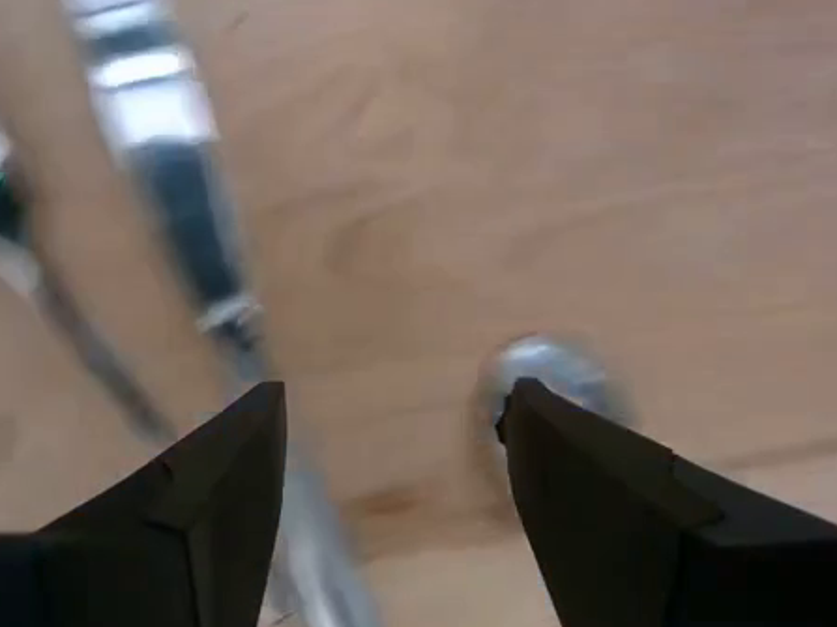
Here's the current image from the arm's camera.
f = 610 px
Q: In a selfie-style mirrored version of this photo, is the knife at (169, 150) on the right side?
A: yes
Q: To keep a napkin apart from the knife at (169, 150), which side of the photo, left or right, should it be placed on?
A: right
